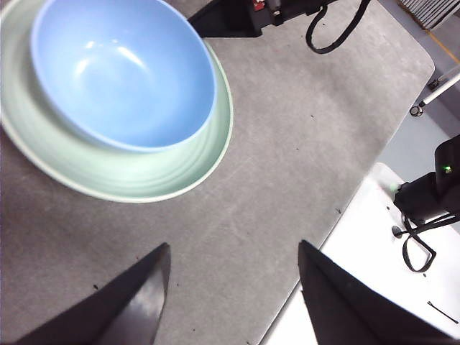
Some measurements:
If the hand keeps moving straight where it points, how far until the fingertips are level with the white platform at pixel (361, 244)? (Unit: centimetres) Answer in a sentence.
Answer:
The gripper's remaining advance to be level with the white platform at pixel (361, 244) is 28.0 centimetres.
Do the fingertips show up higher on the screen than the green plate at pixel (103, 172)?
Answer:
No.
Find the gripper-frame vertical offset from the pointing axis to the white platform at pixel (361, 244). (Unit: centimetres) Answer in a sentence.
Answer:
For the arm to point straight at the white platform at pixel (361, 244), its up/down shift in gripper coordinates is 17.8 centimetres down.
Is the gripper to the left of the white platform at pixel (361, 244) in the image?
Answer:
yes
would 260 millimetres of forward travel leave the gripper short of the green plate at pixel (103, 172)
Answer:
no
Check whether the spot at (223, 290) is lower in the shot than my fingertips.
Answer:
Yes.
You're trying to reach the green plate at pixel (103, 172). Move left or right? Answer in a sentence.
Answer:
The side of the gripper that the green plate at pixel (103, 172) is on is the left.
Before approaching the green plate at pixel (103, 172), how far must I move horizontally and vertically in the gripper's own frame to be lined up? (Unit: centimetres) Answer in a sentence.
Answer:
The sideways and vertical offset from the gripper's axis to the green plate at pixel (103, 172) is 12.1 centimetres left and 3.3 centimetres down.
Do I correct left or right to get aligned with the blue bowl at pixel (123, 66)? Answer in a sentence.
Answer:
To reach the blue bowl at pixel (123, 66), the hand has to go left.
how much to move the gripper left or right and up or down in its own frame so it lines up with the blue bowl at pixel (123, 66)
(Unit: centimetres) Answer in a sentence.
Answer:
To center the blue bowl at pixel (123, 66) on the tool axis, the gripper moves 11.0 centimetres left and 5.6 centimetres up.
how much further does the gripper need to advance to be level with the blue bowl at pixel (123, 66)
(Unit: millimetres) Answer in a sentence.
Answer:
Counting only the direction the gripper points, the blue bowl at pixel (123, 66) is ahead of the jaw tips by 232 millimetres.
